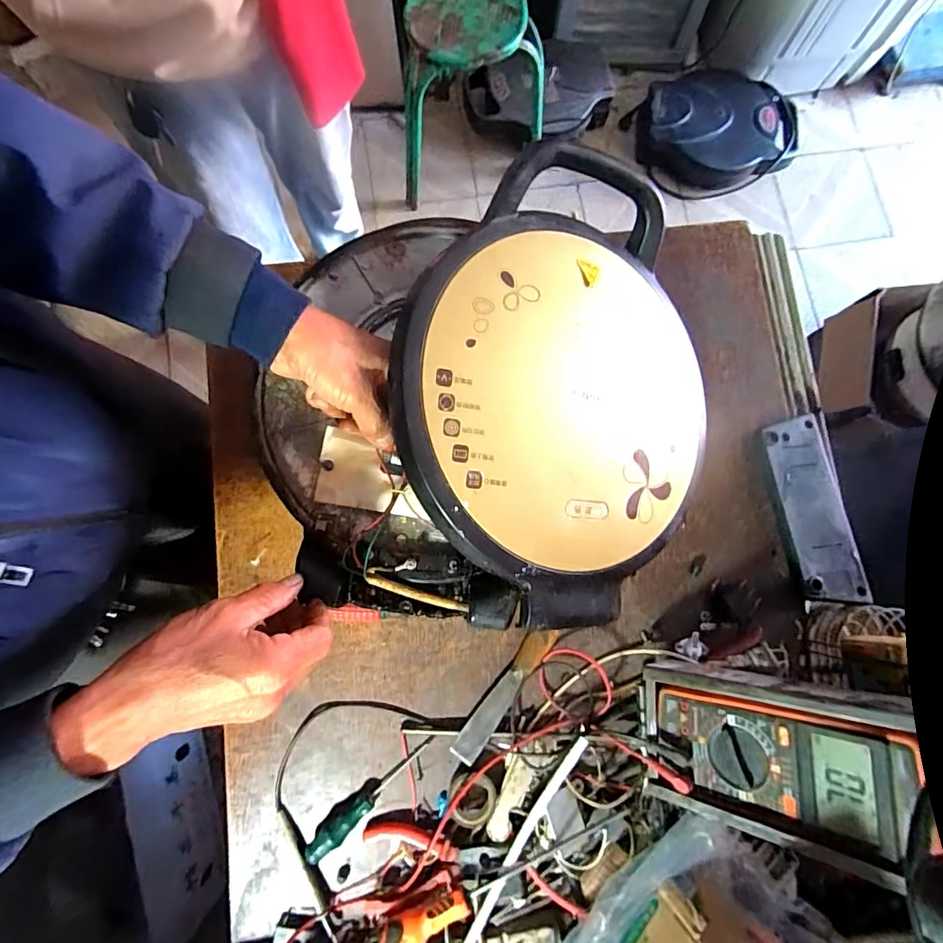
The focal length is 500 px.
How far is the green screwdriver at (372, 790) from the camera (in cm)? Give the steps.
Edge pixels: (429, 736), (315, 866)
Physical span across the view ~ 15.7 cm
Span in the image = sqrt((429 - 315)**2 + (866 - 736)**2) = 173 px
Distance from the camera = focal length * physical span / span in the image = 500 * 15.7 / 173 = 45.4 cm
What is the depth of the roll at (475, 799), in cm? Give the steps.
Edge pixels: (468, 774), (468, 829)
Physical span across the view ~ 4.9 cm
Span in the image = 829 - 774 = 55 px
Distance from the camera = focal length * physical span / span in the image = 500 * 4.9 / 55 = 44.5 cm
